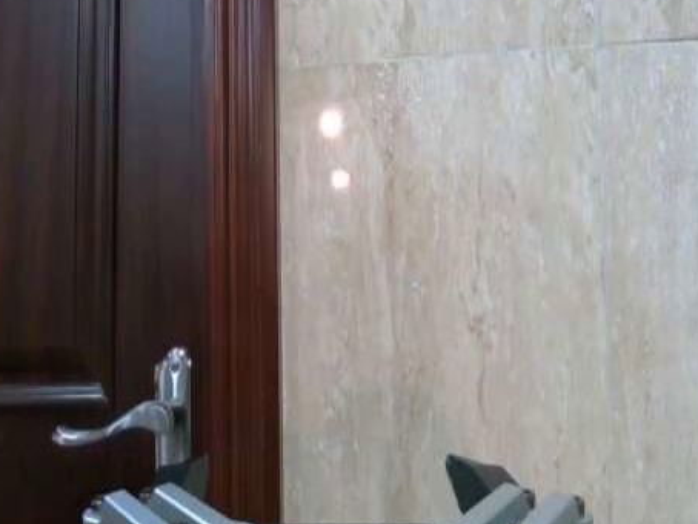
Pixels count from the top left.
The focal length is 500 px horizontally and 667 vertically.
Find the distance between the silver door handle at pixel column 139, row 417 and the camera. 17.0 inches from the camera.
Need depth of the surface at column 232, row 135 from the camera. I'd say 15.4 inches.
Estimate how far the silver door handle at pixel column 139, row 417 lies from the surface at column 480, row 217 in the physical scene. It comes to 12.7 inches.
